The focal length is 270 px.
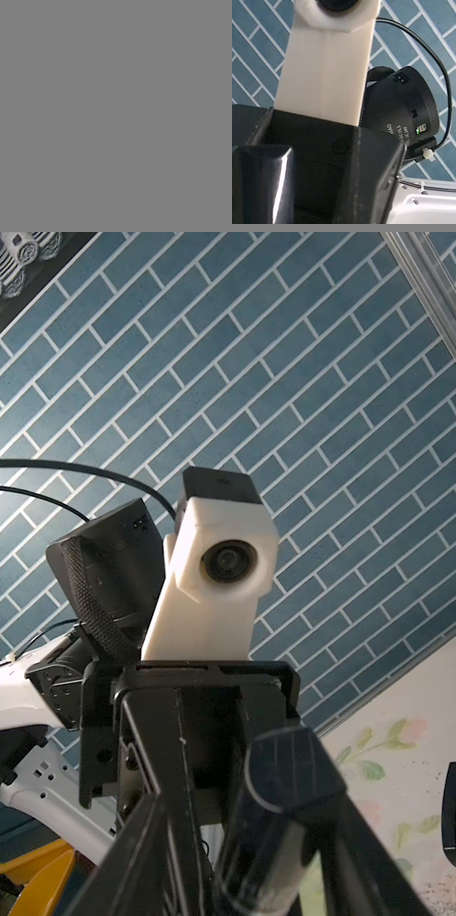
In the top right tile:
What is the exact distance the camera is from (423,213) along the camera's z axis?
0.334 metres

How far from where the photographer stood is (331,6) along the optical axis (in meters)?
0.118

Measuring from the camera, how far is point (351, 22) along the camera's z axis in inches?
4.60

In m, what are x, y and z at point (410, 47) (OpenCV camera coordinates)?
(0.123, -0.115, 0.661)

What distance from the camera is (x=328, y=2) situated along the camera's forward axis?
0.118 meters

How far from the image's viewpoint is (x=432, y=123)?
231 mm

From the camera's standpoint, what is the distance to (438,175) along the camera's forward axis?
0.720m

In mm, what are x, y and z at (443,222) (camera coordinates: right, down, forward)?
(114, 125, 349)

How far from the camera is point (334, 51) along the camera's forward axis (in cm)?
12.3

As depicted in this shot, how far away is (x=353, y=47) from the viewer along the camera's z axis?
4.83 inches

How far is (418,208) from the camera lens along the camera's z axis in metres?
0.329
